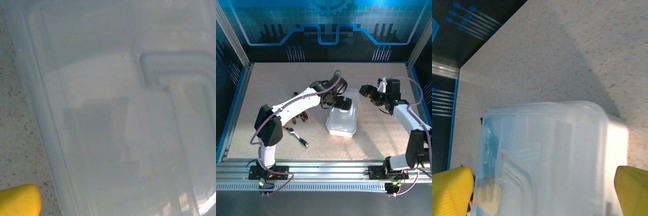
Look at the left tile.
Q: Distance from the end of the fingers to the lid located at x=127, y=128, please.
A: about 0.146 m
